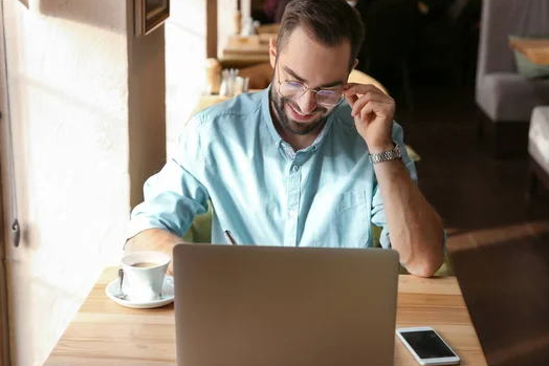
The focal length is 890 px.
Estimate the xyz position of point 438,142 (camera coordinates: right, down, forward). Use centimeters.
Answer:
(116, -29, 632)

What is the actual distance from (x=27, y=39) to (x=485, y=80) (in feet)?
15.0

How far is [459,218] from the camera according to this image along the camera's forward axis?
15.3ft

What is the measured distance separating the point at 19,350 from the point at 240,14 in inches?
131

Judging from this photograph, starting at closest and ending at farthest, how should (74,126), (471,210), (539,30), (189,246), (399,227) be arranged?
(189,246)
(399,227)
(74,126)
(471,210)
(539,30)

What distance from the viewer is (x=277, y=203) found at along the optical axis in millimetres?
1976

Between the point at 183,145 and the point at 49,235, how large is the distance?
0.52m

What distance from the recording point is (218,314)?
4.30 feet

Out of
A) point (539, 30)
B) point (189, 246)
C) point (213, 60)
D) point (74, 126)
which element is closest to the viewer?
point (189, 246)

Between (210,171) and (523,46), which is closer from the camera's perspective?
(210,171)

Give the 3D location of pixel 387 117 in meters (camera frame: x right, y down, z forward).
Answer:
(0.23, -0.13, 1.83)

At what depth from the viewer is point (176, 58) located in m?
4.09

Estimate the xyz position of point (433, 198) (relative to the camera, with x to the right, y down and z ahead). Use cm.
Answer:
(89, 9, 501)

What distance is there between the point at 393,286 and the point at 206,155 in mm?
798

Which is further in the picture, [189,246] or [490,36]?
[490,36]

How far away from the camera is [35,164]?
2.23m

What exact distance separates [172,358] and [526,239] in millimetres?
3260

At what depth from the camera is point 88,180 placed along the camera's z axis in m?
2.22

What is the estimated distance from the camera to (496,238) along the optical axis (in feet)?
14.4

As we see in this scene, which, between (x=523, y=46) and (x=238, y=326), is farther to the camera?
(x=523, y=46)

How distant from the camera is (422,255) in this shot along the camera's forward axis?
1.80 m

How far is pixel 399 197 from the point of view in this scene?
5.99ft

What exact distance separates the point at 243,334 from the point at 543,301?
2.60m
